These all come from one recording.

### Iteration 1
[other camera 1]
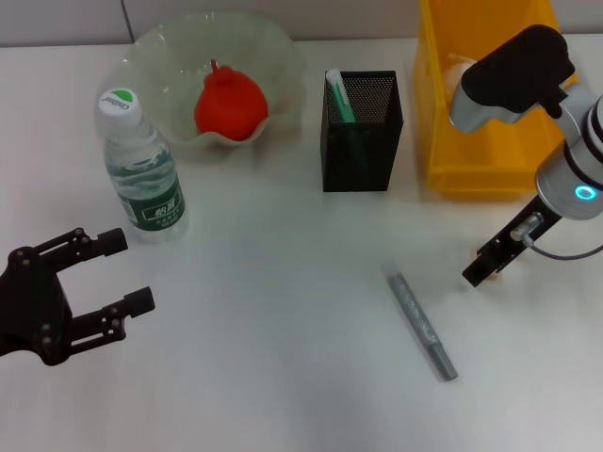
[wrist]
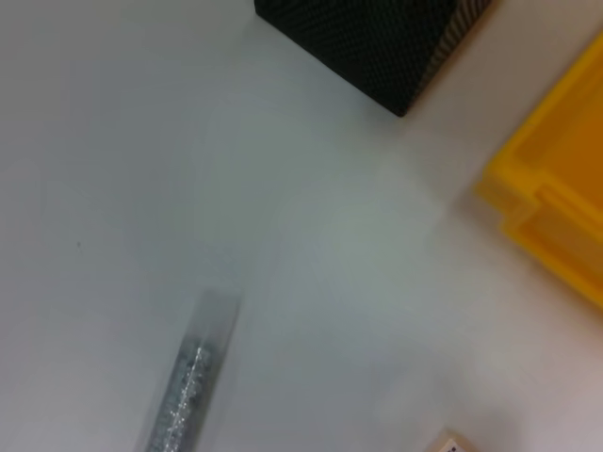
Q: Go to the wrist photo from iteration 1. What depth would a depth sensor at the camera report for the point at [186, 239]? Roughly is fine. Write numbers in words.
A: Twenty-one centimetres

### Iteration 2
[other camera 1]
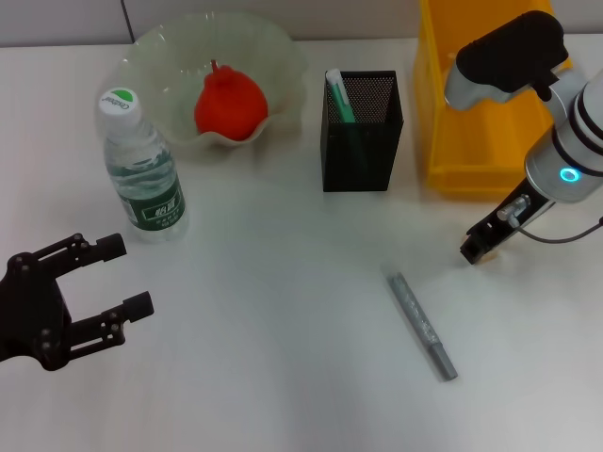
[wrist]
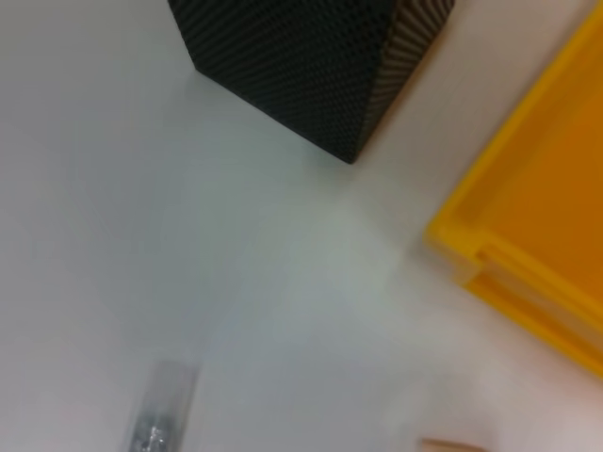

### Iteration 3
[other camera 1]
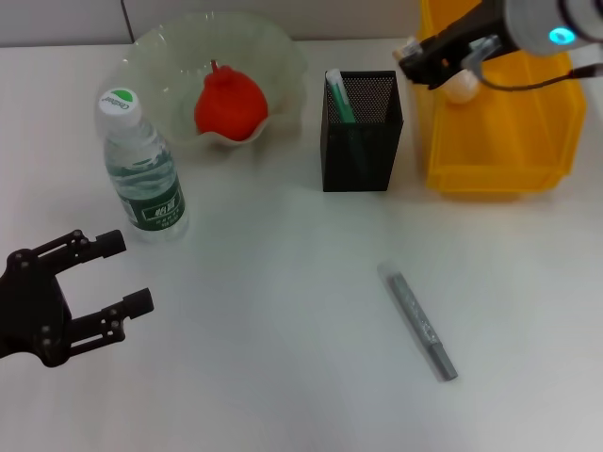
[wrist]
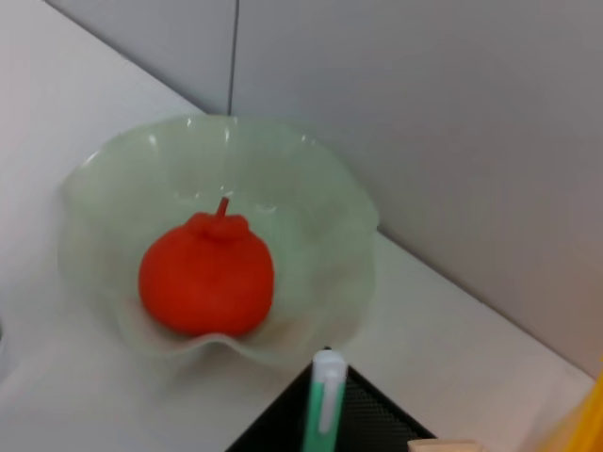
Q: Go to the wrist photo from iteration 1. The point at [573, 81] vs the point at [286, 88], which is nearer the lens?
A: The point at [573, 81]
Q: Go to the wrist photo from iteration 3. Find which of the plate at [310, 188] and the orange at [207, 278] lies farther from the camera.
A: The plate
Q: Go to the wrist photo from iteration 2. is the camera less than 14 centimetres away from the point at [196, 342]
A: No
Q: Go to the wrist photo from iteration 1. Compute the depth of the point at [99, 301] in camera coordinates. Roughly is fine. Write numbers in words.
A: Twenty centimetres
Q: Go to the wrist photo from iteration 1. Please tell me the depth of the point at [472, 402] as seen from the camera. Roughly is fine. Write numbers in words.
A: Twenty centimetres
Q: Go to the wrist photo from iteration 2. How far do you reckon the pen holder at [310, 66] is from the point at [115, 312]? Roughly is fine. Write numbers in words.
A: Eleven centimetres
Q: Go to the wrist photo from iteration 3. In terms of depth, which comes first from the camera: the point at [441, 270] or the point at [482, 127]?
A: The point at [482, 127]
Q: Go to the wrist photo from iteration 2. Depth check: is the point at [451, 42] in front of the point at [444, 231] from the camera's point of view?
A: No
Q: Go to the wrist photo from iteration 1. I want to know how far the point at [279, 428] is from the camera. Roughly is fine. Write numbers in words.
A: Nineteen centimetres
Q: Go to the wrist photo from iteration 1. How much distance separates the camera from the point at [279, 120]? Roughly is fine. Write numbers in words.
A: Twenty-two centimetres
